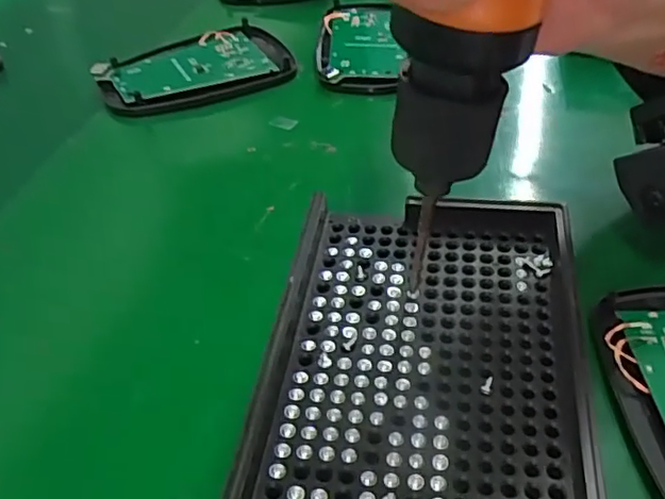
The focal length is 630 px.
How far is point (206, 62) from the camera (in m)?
0.322
